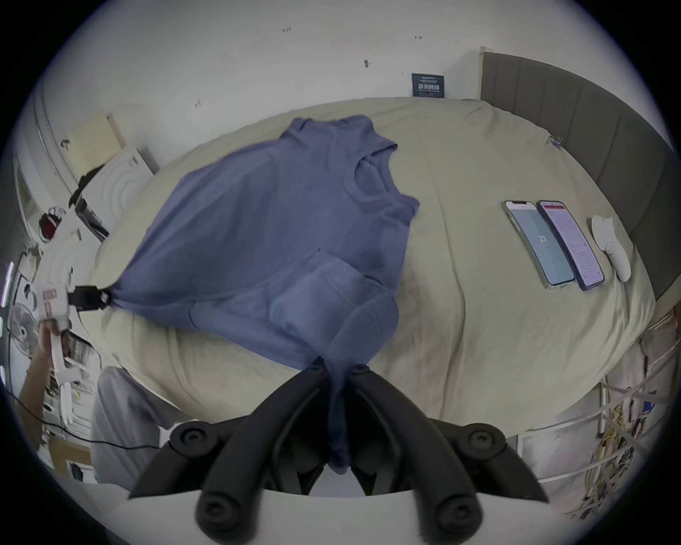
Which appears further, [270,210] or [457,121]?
[457,121]

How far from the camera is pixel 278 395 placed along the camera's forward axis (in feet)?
0.228

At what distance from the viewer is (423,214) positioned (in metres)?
0.238

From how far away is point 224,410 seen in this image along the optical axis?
15.1 centimetres

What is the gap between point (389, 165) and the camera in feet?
1.002

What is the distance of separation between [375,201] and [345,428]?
9.59 inches

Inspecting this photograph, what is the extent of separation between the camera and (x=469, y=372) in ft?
0.459

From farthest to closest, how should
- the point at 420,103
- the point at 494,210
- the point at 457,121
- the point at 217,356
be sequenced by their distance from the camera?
the point at 420,103
the point at 457,121
the point at 494,210
the point at 217,356

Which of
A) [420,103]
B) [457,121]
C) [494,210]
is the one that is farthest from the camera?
[420,103]

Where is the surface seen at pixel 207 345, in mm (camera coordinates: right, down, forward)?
(-156, 85, 194)

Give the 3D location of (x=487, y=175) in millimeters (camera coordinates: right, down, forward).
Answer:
(256, -170, 263)

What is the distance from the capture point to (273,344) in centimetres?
17.2

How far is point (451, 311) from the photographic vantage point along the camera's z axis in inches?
6.77

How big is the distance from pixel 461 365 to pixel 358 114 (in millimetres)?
674

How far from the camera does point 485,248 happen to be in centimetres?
19.9

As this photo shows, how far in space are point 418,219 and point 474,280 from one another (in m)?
0.102

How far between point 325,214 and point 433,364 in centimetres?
21.4

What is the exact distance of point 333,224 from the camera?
0.806 feet

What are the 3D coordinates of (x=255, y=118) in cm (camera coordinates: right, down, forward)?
(-49.0, -88.3, 86.4)

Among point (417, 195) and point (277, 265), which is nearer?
point (277, 265)

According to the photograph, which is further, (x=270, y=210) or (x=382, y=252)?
(x=270, y=210)

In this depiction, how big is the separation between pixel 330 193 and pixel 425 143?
0.249 meters

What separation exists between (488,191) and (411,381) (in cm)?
29.8
